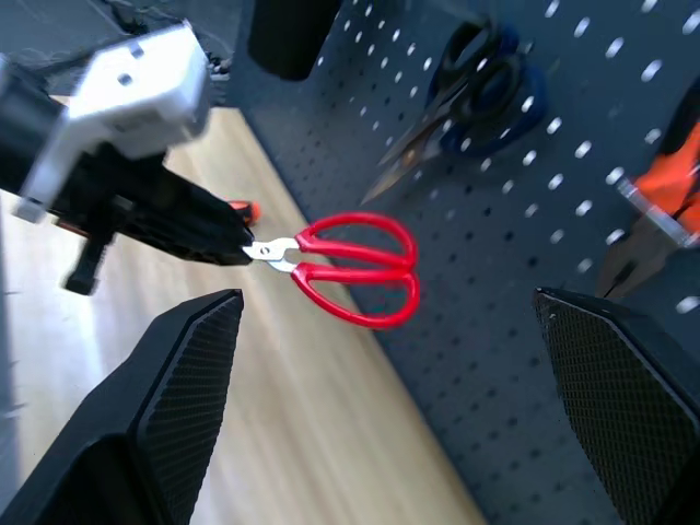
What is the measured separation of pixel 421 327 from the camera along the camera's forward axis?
378 millimetres

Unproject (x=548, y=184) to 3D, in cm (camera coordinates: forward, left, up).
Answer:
(26.0, -12.4, 4.7)

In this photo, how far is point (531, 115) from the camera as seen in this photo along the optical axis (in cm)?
23.7

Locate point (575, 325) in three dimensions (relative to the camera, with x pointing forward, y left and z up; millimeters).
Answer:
(87, -47, -13)

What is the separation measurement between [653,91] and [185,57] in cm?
21.8

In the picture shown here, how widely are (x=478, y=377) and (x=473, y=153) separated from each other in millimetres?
171

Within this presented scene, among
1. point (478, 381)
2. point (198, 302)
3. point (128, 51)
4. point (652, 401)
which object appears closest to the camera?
point (652, 401)

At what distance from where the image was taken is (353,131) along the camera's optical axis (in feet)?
1.37

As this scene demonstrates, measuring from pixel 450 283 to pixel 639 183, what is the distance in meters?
0.17

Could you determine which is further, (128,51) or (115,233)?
(115,233)

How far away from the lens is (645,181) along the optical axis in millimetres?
190

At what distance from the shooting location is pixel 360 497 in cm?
33.0

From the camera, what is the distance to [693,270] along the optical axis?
0.681 feet

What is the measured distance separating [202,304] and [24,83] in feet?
0.52

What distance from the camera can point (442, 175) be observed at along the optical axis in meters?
0.33

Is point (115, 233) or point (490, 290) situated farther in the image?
point (490, 290)

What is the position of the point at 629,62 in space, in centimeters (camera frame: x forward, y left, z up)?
(21.6, -14.5, 10.1)

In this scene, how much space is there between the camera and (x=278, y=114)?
554 mm

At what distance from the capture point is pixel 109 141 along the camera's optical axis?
0.17 metres

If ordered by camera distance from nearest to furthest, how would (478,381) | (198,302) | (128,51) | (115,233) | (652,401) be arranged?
(652,401), (198,302), (128,51), (115,233), (478,381)

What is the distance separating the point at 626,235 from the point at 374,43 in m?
0.27

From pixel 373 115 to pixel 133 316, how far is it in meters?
0.27

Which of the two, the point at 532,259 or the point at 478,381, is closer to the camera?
the point at 532,259
